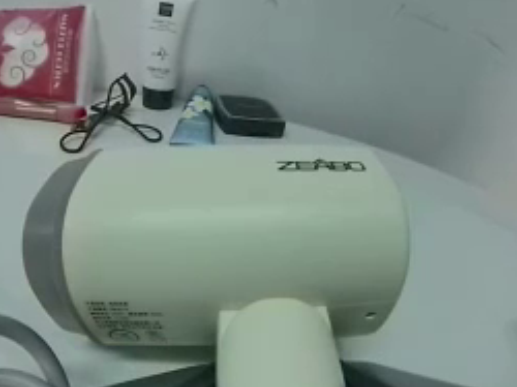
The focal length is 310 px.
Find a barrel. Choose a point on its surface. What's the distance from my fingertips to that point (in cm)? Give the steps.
Where the fingertips would meet: pixel (290, 356), depth: about 11.0 cm
Barrel: pixel (228, 251), depth: about 9.1 cm
Forward = object depth - fingertip depth = 9.1 - 11.0 = -1.9 cm
Right of the fingertips: about -2.0 cm
Down from the fingertips: about -4.2 cm
Straight-line distance = sqrt(forward^2 + right^2 + down^2) = sqrt((-1.9)^2 + (-2.0)^2 + (-4.2)^2) = 5.0 cm
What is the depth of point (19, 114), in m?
0.239
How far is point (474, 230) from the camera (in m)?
0.279
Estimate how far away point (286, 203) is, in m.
0.095
